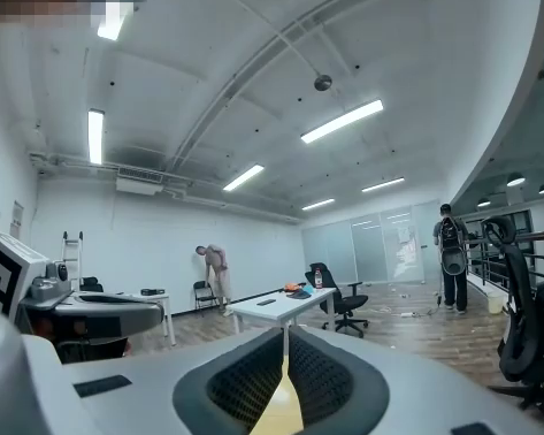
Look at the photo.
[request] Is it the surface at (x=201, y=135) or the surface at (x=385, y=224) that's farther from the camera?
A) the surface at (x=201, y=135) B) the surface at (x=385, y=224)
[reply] B)
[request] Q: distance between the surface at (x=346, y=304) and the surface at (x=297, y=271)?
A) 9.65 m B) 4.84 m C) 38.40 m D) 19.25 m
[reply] B)
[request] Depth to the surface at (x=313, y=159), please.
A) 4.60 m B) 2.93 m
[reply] A)
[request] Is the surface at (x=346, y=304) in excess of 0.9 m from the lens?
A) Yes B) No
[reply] A)
